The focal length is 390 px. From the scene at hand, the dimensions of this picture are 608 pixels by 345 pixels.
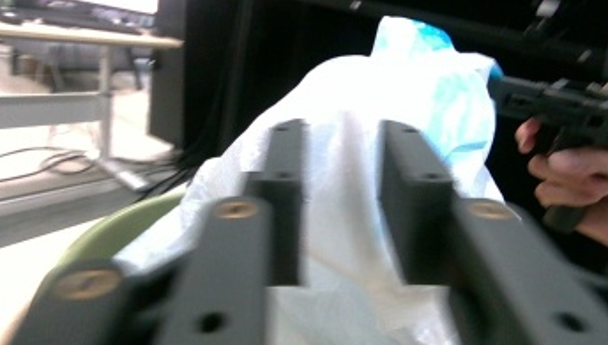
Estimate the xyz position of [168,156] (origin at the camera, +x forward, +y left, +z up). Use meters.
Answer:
(2.349, 0.814, 0.098)

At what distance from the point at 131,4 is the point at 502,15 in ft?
5.280

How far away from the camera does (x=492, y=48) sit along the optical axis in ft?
3.641

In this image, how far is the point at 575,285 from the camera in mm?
58

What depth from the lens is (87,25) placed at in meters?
1.554

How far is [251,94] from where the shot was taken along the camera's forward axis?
67.22 inches

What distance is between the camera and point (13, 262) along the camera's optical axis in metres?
0.465

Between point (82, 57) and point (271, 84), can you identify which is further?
point (82, 57)

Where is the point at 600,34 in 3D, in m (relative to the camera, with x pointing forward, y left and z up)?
(0.993, -0.805, 0.375)

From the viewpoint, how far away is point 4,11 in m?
1.360

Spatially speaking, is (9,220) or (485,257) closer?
(485,257)

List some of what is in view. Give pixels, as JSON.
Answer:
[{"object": "bag", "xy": [403, 85]}]

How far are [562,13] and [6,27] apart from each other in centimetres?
167.5

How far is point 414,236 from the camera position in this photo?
0.085 meters

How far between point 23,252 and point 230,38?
1375 millimetres

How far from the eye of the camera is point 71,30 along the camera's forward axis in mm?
1444

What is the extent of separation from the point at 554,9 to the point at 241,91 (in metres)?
1.168

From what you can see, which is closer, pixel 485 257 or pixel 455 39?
pixel 485 257
